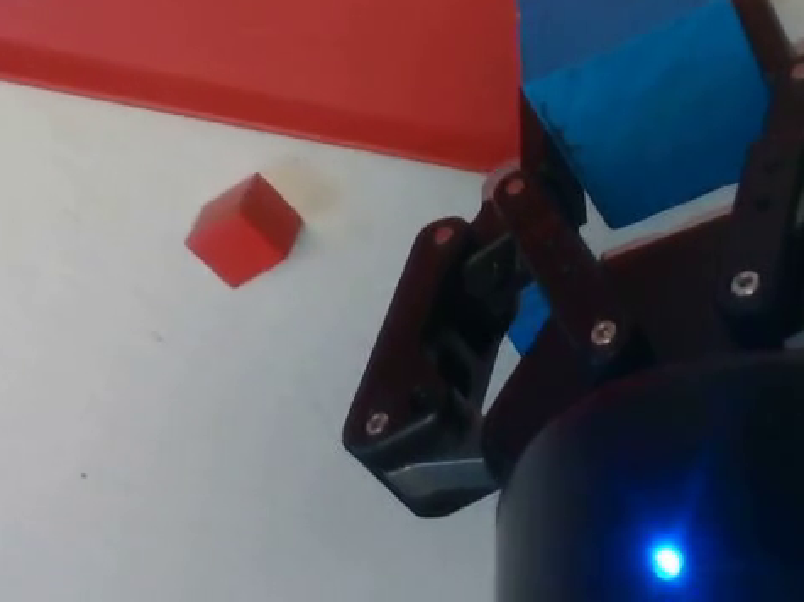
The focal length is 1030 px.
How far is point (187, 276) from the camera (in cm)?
45.2
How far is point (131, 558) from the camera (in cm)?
57.3
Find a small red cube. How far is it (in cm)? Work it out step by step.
Position in the image: (244, 230)
Edges: (210, 266), (280, 196)
Size in pixels = √((280 − 210)² + (266 − 196)²) = 99 px
True size ≈ 3.9 cm
Distance from the camera = focal length × true size / size in pixels = 1030 × 3.9 / 99 = 40.6 cm
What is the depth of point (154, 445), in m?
0.518
